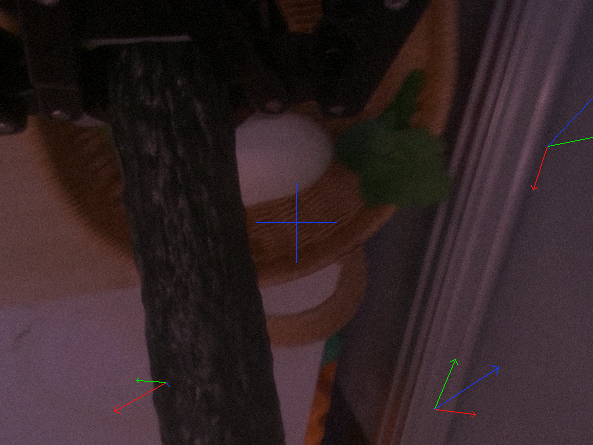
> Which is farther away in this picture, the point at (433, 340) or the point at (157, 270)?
the point at (433, 340)
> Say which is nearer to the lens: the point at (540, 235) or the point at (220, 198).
the point at (220, 198)
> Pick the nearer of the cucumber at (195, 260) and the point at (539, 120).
the cucumber at (195, 260)
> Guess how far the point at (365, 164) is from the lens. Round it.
about 40 cm
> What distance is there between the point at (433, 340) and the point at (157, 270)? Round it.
about 53 cm
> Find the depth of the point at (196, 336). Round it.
about 13 cm
